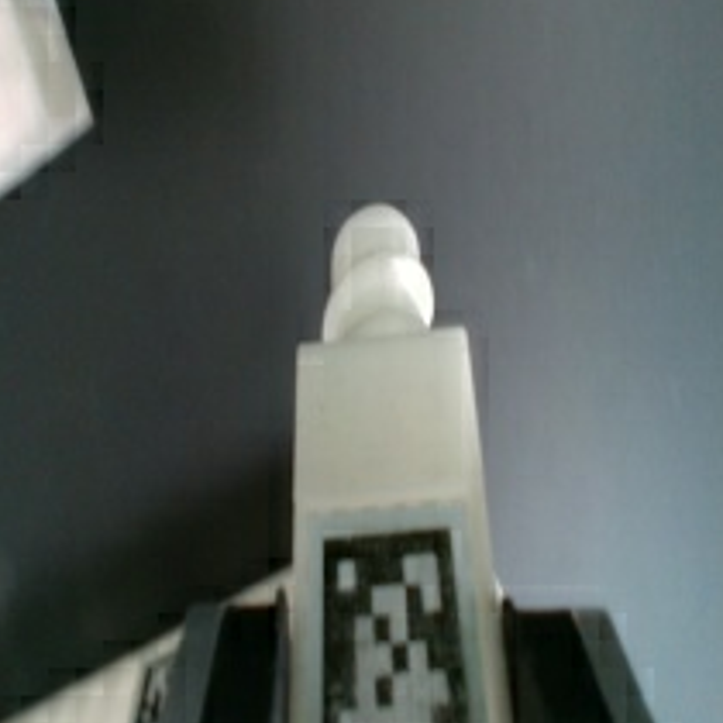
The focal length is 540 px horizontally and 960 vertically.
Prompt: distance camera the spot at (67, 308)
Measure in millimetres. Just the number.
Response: 158

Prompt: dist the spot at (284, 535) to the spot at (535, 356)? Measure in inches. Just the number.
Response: 3.6

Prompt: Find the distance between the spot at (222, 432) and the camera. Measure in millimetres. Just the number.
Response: 171

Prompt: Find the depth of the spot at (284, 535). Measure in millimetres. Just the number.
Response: 180

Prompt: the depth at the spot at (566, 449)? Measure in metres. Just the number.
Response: 0.190

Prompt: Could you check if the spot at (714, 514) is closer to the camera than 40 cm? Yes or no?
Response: yes

